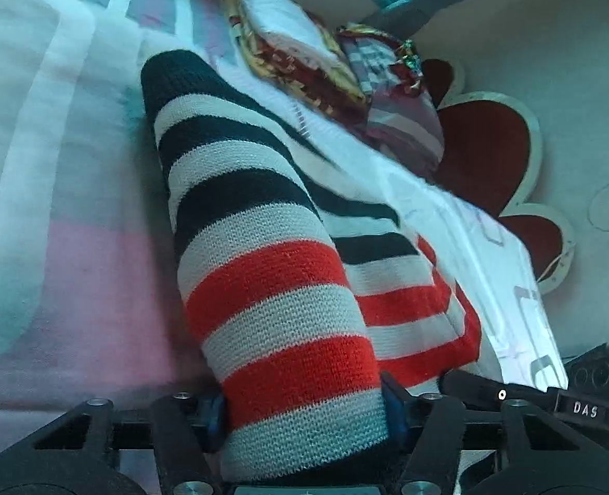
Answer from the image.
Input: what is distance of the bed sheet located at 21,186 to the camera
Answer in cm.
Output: around 12.8 cm
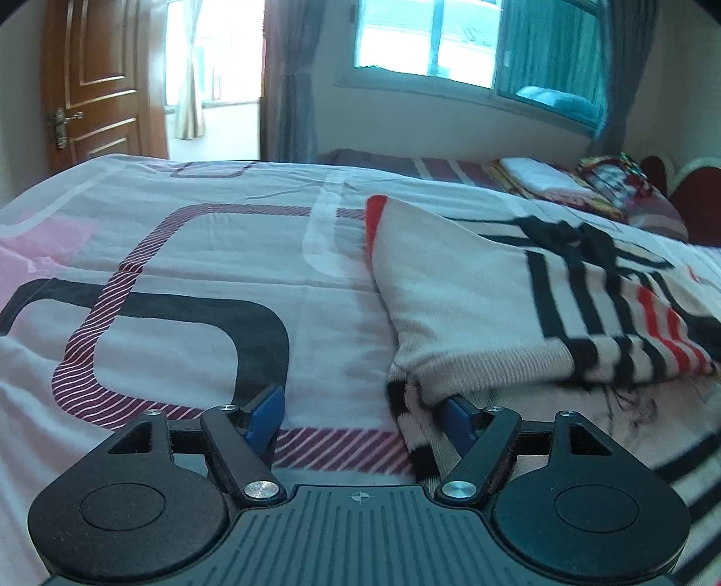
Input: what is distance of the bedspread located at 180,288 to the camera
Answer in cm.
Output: around 19.3 cm
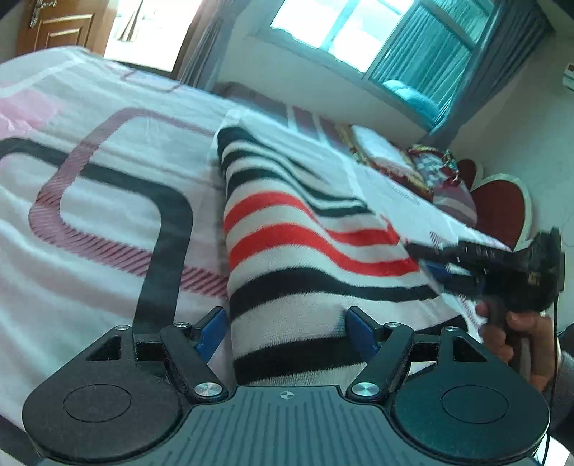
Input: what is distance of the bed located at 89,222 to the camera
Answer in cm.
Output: around 16.8 cm
